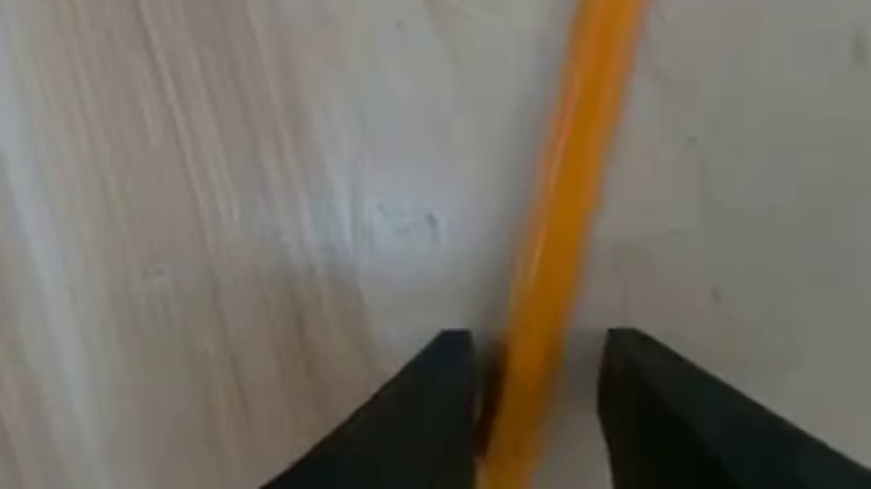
Operator: Is the gap between the fingertips and the orange pencil smaller than 2 in? Yes or no?
Robot: yes
